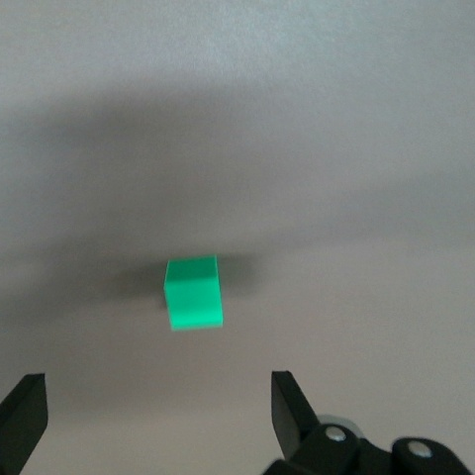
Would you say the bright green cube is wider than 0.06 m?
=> no
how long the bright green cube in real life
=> ~0.048 m
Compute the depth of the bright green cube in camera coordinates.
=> ~0.240 m
